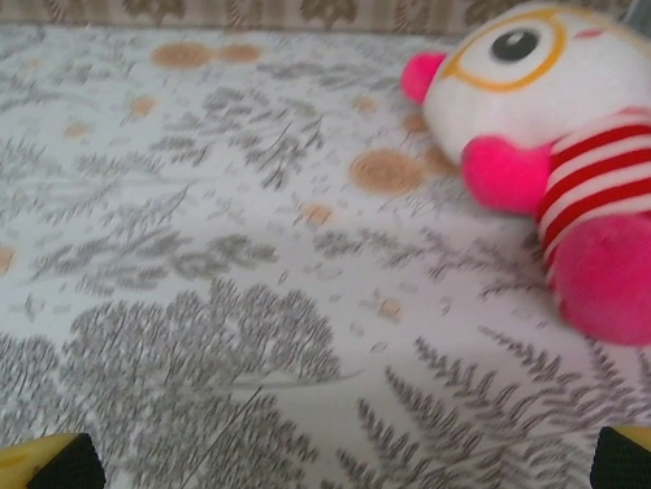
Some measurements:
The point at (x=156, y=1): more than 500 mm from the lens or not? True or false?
false
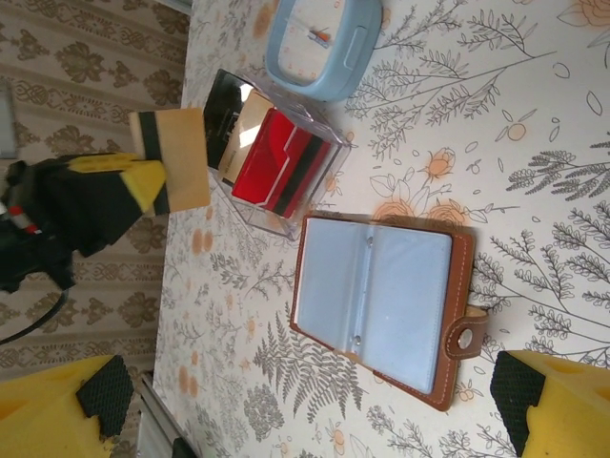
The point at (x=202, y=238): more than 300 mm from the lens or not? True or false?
true
